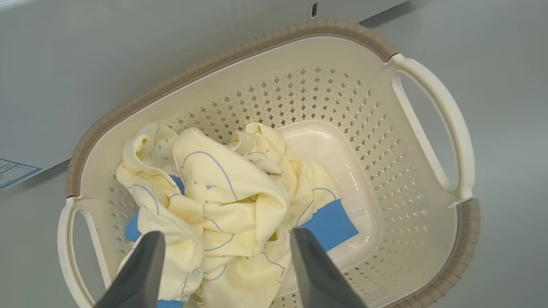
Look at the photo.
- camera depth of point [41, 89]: 257 mm
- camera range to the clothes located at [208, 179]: 265 mm
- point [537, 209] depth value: 372 mm
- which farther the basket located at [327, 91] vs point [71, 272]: The basket located at [327, 91]
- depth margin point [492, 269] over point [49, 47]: 130 mm
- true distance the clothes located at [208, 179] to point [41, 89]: 164 mm
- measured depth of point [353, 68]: 296 mm
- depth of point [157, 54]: 288 mm
